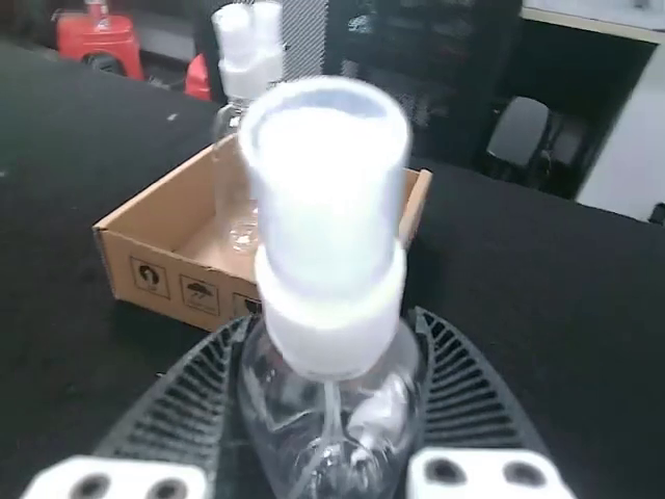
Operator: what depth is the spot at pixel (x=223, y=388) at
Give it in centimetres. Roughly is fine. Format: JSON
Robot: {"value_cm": 10}
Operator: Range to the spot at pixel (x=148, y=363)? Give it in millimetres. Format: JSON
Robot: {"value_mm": 239}
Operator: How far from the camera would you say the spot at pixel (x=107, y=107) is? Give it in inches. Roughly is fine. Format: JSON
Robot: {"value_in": 17}
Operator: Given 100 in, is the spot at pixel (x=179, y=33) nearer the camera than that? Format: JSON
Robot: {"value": true}
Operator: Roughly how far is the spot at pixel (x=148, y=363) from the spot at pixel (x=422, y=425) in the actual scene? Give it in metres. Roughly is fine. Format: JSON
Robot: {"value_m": 0.19}
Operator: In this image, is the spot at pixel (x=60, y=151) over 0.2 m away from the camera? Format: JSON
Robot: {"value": true}
